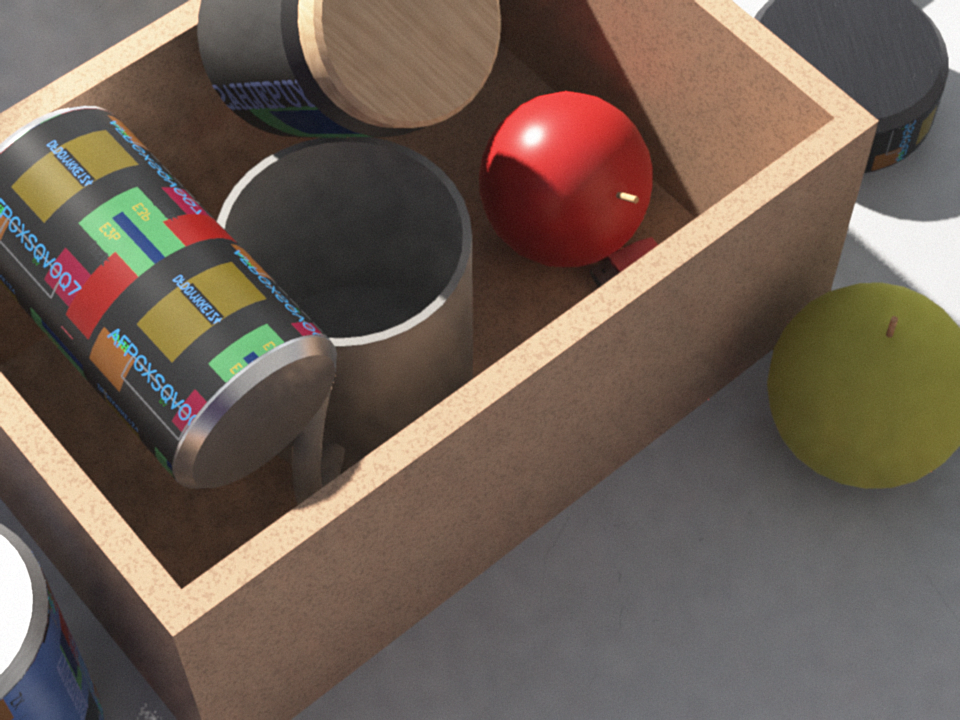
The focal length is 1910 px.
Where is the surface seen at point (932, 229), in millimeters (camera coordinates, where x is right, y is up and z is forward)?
(187, 54, 786)

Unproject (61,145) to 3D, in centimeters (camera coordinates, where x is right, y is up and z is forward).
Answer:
(-13.4, 6.9, 61.2)

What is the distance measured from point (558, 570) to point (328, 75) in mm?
210

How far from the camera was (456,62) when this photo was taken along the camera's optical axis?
630 millimetres

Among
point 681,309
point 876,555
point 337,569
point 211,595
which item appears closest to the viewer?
point 211,595

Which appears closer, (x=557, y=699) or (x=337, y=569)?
(x=337, y=569)

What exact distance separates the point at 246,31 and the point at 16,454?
16.0 centimetres

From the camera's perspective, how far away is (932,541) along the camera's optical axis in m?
0.712

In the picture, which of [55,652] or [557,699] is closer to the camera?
[55,652]

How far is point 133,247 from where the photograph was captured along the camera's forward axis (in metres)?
0.595

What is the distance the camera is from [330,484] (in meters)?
0.589

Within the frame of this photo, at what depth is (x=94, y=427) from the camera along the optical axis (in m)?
0.734

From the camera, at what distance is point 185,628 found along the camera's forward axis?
1.854ft

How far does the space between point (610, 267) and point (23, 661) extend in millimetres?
299

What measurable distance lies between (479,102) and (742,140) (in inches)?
5.55

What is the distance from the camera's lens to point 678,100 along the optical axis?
743 mm

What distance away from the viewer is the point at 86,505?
586 millimetres
